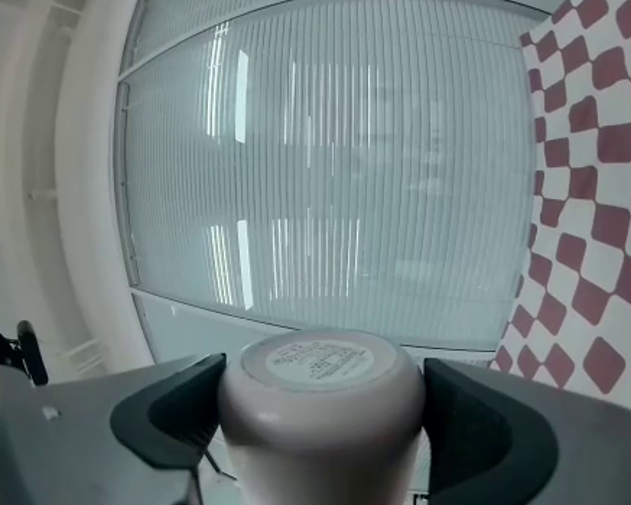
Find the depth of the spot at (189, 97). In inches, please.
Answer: Estimated at 27.9in.
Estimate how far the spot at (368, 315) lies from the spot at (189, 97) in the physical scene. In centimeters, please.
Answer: I get 106.3cm.
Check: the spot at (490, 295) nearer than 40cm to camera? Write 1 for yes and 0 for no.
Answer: 0
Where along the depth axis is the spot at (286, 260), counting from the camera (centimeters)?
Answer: Its depth is about 72.1cm.
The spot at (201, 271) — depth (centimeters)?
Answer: Estimated at 85.5cm.
